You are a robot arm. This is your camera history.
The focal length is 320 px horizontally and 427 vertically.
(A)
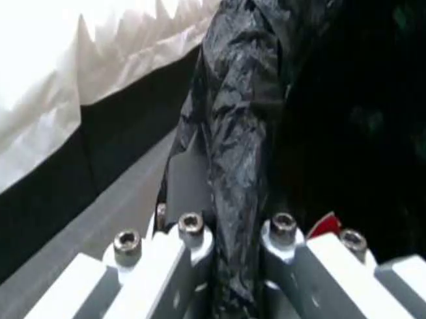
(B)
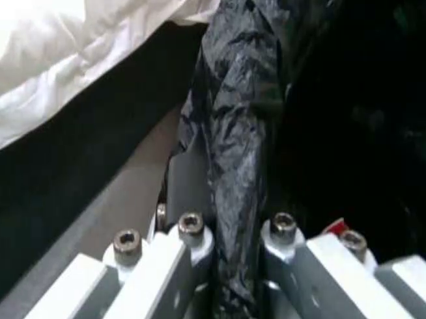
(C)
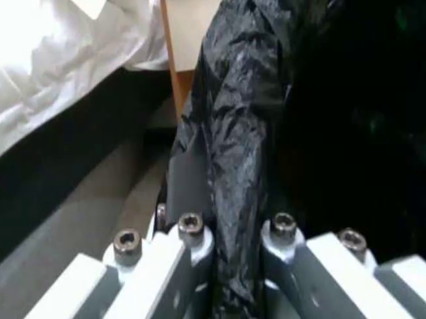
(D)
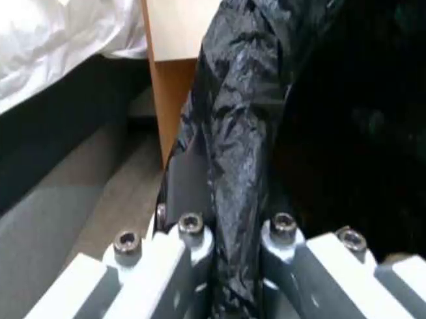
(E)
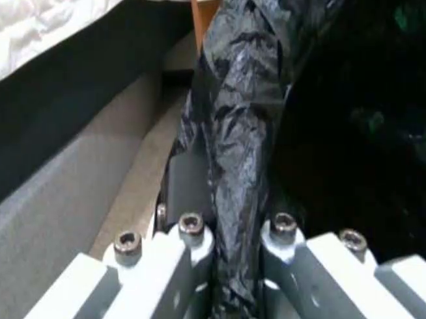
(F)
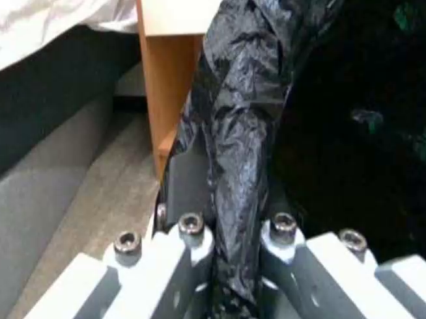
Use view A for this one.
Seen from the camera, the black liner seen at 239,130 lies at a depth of 109 millimeters.
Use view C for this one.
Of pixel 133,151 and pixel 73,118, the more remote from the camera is pixel 133,151.
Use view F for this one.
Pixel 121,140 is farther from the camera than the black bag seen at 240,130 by 880 millimeters.
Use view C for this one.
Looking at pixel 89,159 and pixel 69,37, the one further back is pixel 89,159.
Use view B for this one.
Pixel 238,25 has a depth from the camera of 123 millimeters.
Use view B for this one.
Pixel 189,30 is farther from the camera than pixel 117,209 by 204 millimeters.
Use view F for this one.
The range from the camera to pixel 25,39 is 437 millimeters.
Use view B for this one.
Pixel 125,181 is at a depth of 564 millimeters.
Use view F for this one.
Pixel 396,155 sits 226 millimeters from the camera.
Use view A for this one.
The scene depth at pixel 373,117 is 212 millimeters.
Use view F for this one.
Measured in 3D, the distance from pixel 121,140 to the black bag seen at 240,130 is 930 millimeters.
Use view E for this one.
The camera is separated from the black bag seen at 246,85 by 113 millimeters.
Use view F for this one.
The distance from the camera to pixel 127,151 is 936 millimeters.
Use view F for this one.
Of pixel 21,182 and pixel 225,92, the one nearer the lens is pixel 225,92.
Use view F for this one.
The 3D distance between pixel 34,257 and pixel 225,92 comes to 613 millimeters.
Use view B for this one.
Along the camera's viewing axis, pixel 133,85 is 552 millimeters out.
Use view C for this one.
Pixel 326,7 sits 137 millimeters from the camera.
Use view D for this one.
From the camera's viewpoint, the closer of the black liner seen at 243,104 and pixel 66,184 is the black liner seen at 243,104.
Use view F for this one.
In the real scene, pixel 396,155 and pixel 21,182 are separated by 564 millimeters, point to point.
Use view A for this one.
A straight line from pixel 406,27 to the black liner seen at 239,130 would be 121 millimeters long.
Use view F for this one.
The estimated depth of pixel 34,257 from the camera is 590 millimeters.
